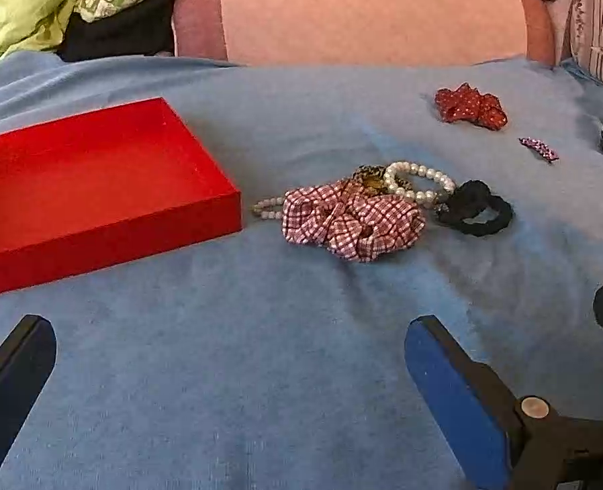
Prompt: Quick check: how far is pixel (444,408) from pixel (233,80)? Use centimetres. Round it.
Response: Around 59cm.

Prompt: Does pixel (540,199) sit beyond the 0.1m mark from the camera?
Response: Yes.

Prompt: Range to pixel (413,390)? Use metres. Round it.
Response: About 0.21m.

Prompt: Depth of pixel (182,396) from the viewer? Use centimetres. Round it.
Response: The camera is 20cm from pixel (182,396).

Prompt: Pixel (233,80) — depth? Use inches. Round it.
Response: I'd estimate 23in.

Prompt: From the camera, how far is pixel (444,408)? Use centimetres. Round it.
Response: Its depth is about 9cm.

